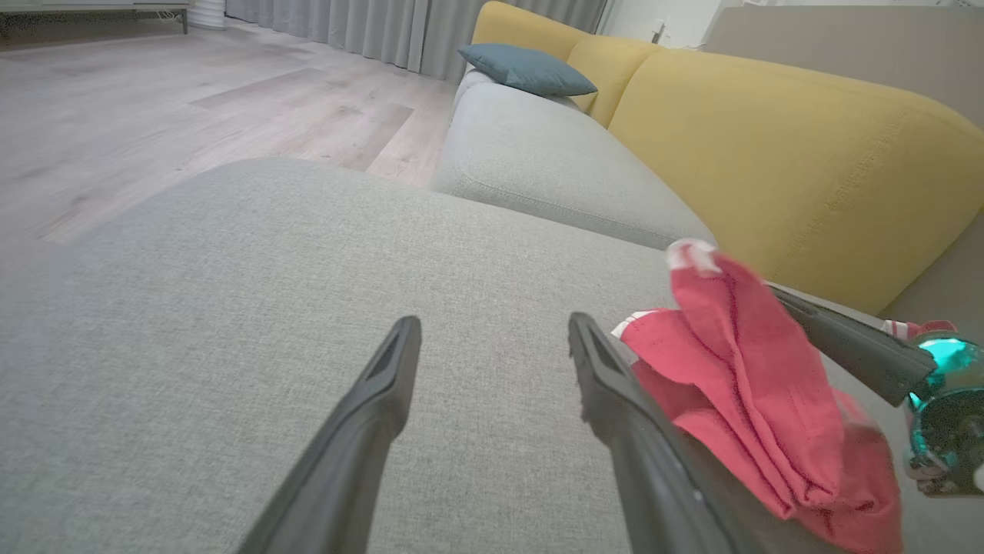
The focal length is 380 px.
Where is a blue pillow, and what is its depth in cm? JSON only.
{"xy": [526, 68], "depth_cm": 154.7}
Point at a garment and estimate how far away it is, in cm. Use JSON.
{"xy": [738, 384], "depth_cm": 19.2}
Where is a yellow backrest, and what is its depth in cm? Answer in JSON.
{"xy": [768, 154], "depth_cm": 71.7}
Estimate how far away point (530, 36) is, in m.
2.451
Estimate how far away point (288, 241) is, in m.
0.283
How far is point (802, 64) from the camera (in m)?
1.051
